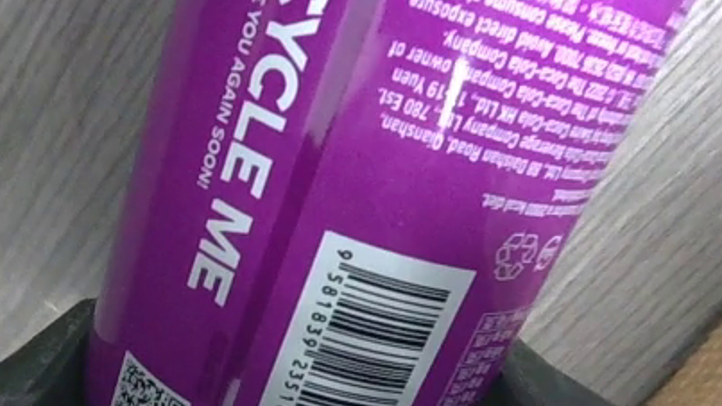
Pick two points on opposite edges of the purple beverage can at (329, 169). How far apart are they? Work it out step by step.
True size: about 5.7 cm
Edge pixels: (147, 122), (568, 232)
Size in the image = sqrt((568 - 147)^2 + (232 - 122)^2) = 435 px
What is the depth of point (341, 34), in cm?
7.5
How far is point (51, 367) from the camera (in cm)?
10.3
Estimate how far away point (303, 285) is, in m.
0.08
